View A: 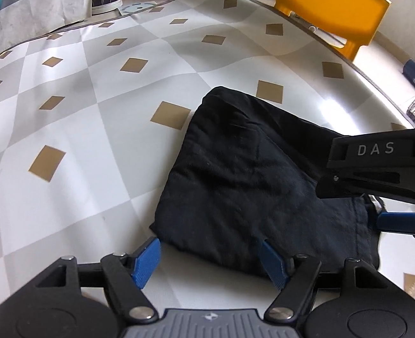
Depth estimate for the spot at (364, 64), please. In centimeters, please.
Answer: about 120.6cm
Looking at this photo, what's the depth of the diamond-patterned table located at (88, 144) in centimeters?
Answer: about 26.8cm
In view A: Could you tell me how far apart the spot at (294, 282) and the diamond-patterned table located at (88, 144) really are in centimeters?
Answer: about 27.3cm
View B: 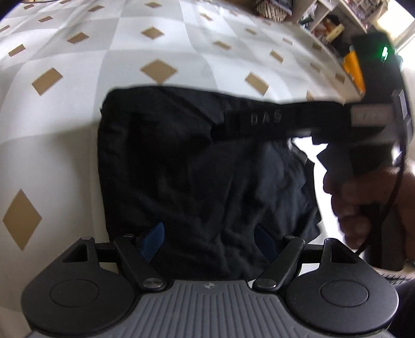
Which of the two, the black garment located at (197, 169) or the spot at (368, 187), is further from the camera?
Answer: the black garment located at (197, 169)
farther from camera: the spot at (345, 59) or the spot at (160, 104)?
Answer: the spot at (345, 59)
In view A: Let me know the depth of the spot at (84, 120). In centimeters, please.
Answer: about 29.0cm
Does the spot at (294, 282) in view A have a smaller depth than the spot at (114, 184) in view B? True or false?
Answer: true
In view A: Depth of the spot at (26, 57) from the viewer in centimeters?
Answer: about 44.6cm
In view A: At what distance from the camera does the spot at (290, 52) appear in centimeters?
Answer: about 44.9cm
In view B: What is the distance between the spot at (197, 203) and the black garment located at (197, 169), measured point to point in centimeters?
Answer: about 3.2cm
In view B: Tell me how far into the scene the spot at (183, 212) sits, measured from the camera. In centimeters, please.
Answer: about 16.8cm
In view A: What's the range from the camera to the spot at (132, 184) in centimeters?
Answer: about 24.5cm
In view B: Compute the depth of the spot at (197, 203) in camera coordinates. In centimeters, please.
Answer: about 17.3cm
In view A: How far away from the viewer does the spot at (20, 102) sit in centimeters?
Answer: about 35.8cm
